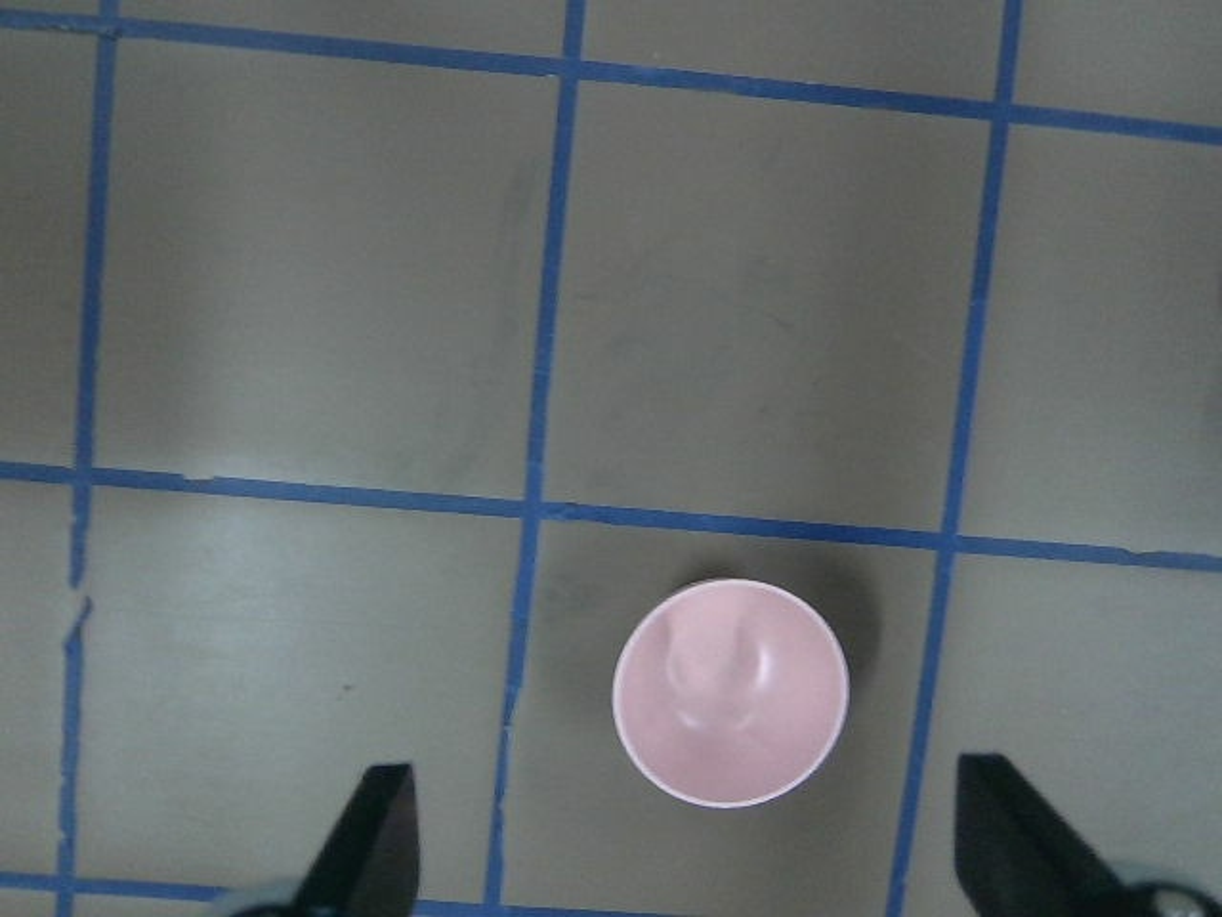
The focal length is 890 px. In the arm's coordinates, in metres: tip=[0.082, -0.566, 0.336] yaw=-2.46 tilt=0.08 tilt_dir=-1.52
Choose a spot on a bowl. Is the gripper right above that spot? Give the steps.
Bowl: pixel (732, 673)
Spot straight below the gripper: (612, 544)
Gap right in the image ~ 0.066 m
Gap up in the image ~ -0.076 m
Image right, in the arm's axes = (cos(yaw), sin(yaw)) = (cos(-2.46), sin(-2.46)) = (-0.777, -0.630)
Image up, in the arm's axes = (-sin(yaw), cos(yaw)) = (0.630, -0.777)
Move = gap right * image right + gap up * image up = 0.066 * (-0.777, -0.630) + (-0.076) * (0.630, -0.777) = (-0.099, 0.017) m
New position = tip + move = (0.082, -0.566) + (-0.099, 0.017) = (-0.017, -0.549) m
Distance to move = sqrt((-0.099)**2 + 0.017**2) = 0.100 m
Lined up (within 0.02 m)? 0.100 >= 0.02, so no
